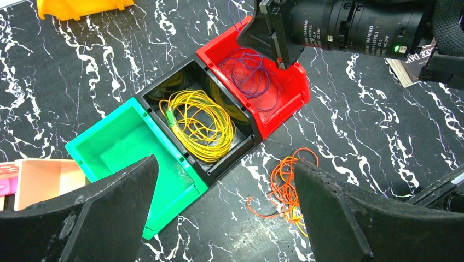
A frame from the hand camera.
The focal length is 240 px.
1. If an object at the centre and the book were listed from left to right, would the book be listed before or after the centre object?
after
2. If you stood in front of the camera looking at it, would the book be on your left?
yes
